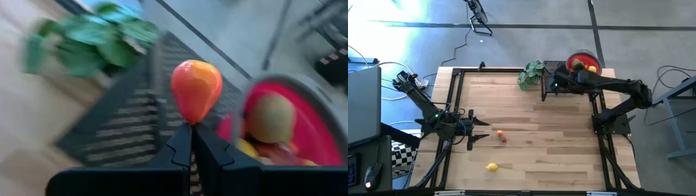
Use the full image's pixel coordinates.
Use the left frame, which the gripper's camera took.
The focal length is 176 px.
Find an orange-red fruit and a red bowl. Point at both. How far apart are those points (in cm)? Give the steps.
Orange-red fruit: pixel (196, 89), depth ≈ 9.6 cm
Red bowl: pixel (304, 125), depth ≈ 25.0 cm
Offset across the image ≈ 17.8 cm
Depth offset = 25.0 - 9.6 = 15.4 cm
Straight-line distance = √(offset across the image² + depth offset²) = √(17.8² + 15.4²) = 23.5 cm
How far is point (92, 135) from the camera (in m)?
0.179
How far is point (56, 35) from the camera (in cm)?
26.4
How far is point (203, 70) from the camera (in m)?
0.097
